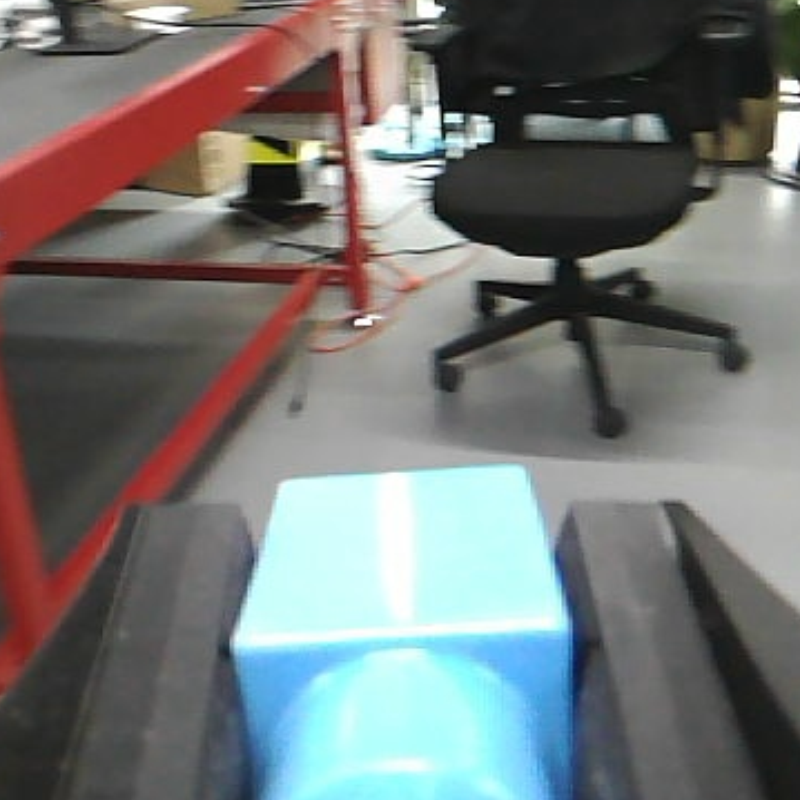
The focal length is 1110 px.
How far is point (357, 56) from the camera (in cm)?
242.0
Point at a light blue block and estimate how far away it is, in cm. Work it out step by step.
Location: (386, 745)
Edges: (237, 660), (571, 660)
Size in pixels = 571 − 237 = 334 px
Physical size ≈ 2.7 cm
Distance = focal length × physical size / size in pixels = 1110 × 2.7 / 334 = 9.0 cm
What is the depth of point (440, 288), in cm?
269.6
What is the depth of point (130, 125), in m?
1.50
